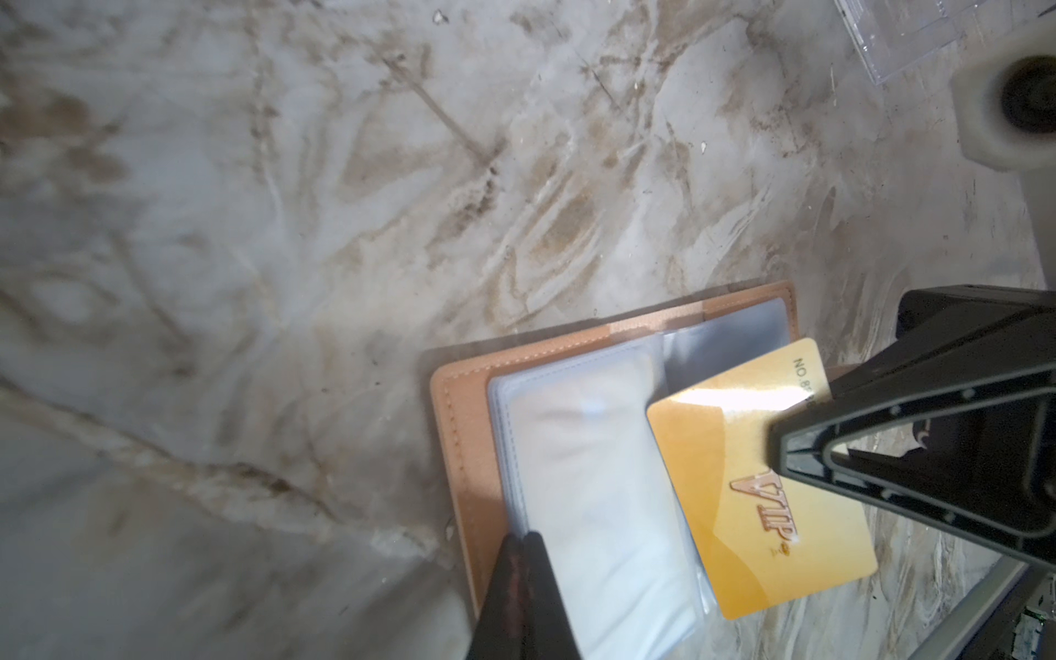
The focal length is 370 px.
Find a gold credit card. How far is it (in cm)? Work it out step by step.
Pixel: (782, 539)
Edge pixels: (728, 371), (803, 595)
Size in the image = √((803 - 728)² + (595 - 371)²) = 236 px
Actual size ≈ 8.1 cm
Distance = focal length · actual size / size in the image = 370 · 8.1 / 236 = 12.7 cm
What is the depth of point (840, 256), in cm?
18.8
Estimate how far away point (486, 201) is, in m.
0.101
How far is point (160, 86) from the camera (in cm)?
7.1
